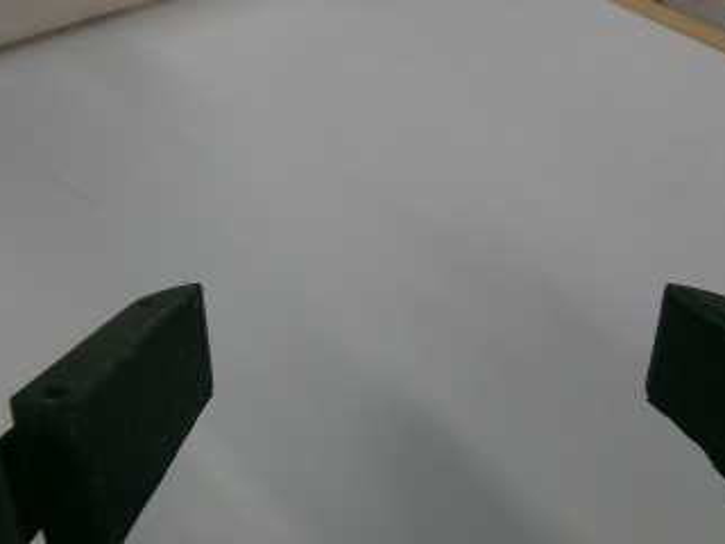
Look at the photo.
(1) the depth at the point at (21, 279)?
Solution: 16.8 cm
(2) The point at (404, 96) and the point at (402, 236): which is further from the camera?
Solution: the point at (404, 96)
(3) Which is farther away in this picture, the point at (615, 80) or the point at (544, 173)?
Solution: the point at (615, 80)
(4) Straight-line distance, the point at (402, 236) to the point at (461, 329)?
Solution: 4.4 cm
